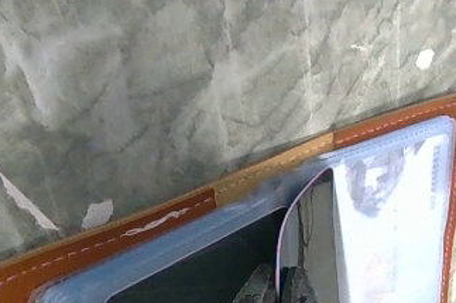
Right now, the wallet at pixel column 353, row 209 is 3.6 centimeters from the gripper tips.
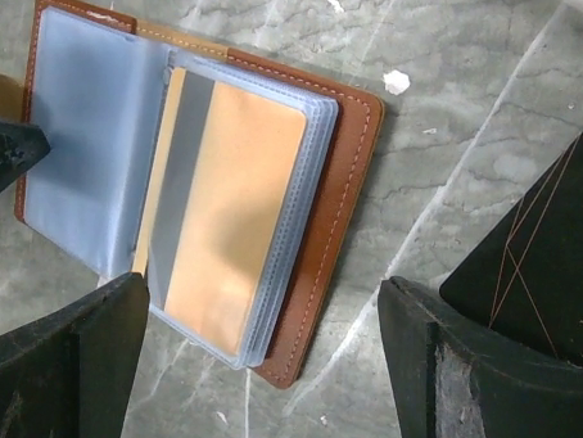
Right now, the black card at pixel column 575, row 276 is 8.1 centimeters from the gripper tips.
